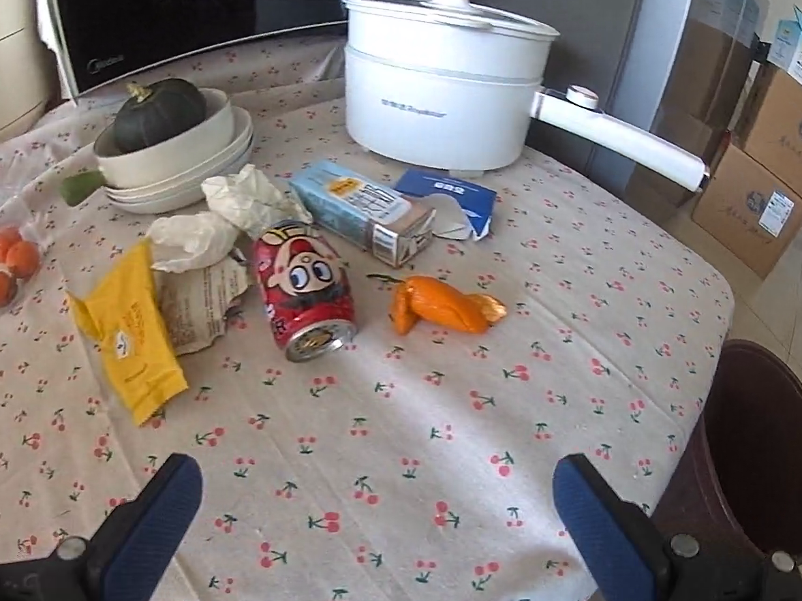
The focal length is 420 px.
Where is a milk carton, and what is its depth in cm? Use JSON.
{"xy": [360, 209], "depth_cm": 30.8}
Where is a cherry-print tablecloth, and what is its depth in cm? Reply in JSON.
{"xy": [394, 458], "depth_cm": 23.6}
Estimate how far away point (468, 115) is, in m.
0.355
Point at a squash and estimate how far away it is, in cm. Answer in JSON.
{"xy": [163, 117], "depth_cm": 31.3}
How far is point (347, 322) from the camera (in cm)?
25.1
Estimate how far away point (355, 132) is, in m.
0.426
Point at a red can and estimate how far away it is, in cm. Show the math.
Pixel: (306, 294)
Opposite edges: (264, 301), (347, 276)
Span in the image = sqrt((347 - 264)**2 + (301 - 276)**2) = 87 px
Real span ~ 5.4 cm
Depth = focal length * real span / span in the image = 420 * 5.4 / 87 = 26.1 cm
